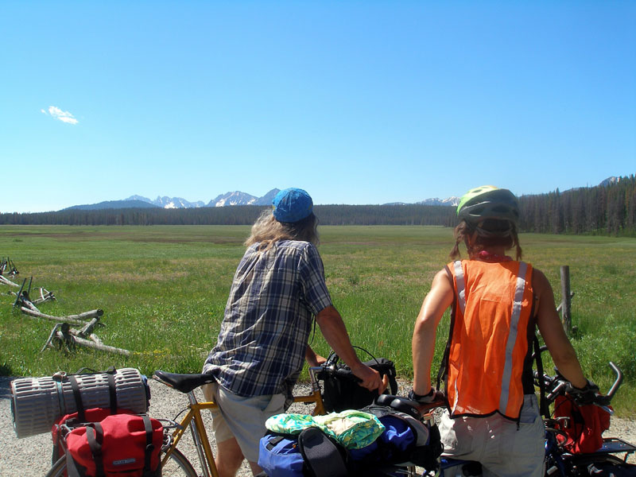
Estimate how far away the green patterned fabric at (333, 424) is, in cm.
163.5
